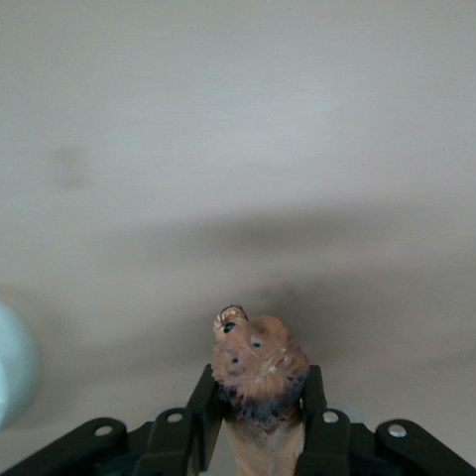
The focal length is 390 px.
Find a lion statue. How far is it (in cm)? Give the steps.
Position in the image: (259, 370)
Edge pixels: (220, 390), (301, 390)
Span in the image = 301 - 220 = 81 px
Real span ≈ 2.8 cm
Distance = focal length × real span / span in the image = 390 × 2.8 / 81 = 13.5 cm
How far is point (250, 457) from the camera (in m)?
0.143
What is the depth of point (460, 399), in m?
0.313
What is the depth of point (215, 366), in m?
0.134
